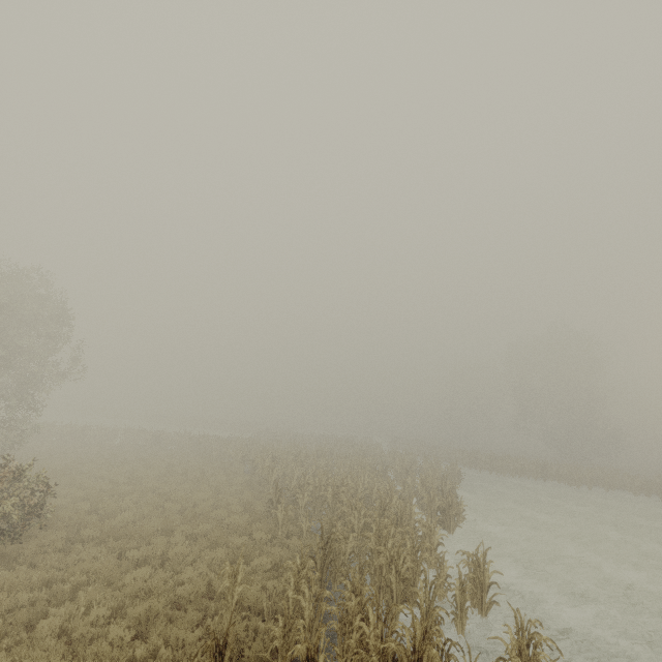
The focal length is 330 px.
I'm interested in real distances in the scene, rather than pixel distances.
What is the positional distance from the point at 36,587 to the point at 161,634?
4024 mm

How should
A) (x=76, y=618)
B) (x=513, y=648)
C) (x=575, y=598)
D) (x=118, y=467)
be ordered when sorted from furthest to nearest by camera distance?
(x=118, y=467) → (x=575, y=598) → (x=76, y=618) → (x=513, y=648)

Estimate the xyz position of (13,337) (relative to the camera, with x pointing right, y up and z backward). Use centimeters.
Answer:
(-1845, -39, -1927)

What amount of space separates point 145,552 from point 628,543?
21.2 meters

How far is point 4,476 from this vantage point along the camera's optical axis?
9.37 m

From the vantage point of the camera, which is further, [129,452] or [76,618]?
[129,452]

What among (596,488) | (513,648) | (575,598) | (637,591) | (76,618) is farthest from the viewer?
(596,488)

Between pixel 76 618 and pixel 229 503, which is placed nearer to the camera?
pixel 76 618

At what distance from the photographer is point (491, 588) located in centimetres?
1051

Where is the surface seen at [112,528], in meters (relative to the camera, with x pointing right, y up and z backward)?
(-7.57, -6.82, -11.45)

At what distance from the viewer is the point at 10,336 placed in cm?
1983

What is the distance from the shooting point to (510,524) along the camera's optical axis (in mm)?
17359

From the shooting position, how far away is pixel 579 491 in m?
27.6

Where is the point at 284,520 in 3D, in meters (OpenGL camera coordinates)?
(-1.69, -6.96, -12.14)

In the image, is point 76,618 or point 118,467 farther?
point 118,467

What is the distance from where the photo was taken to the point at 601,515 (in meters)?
20.7

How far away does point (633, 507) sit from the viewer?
77.6 feet

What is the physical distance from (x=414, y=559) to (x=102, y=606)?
754 centimetres

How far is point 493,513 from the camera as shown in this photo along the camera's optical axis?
19188mm
